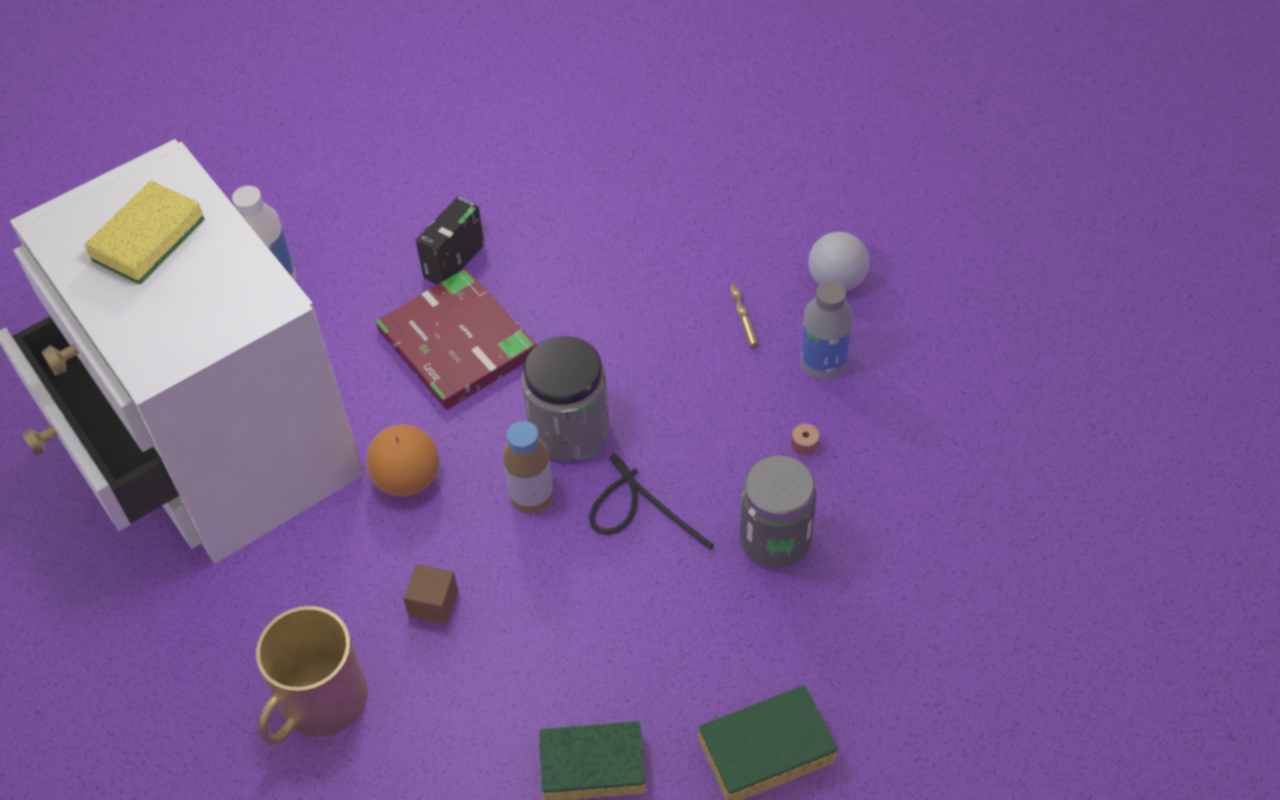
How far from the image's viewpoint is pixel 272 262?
147.2 cm

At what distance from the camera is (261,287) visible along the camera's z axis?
1.455m

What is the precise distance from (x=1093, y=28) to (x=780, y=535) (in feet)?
2.954

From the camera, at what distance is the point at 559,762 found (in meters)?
1.442

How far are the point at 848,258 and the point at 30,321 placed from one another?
0.917 m

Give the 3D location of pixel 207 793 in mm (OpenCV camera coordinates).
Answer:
(-396, 361, 1462)

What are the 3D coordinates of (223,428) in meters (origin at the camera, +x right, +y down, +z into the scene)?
(-0.385, 0.026, 1.473)

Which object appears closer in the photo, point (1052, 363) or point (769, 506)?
point (769, 506)

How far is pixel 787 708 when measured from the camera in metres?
1.462

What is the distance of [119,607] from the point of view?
1.578 m

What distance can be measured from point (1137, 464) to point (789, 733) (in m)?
0.486

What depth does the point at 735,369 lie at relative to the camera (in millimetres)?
1729

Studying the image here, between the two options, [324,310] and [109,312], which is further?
[324,310]

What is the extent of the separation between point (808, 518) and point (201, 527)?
588mm

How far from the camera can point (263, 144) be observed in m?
1.948

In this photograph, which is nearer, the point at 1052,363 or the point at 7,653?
the point at 7,653

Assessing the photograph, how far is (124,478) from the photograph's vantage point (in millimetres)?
1475
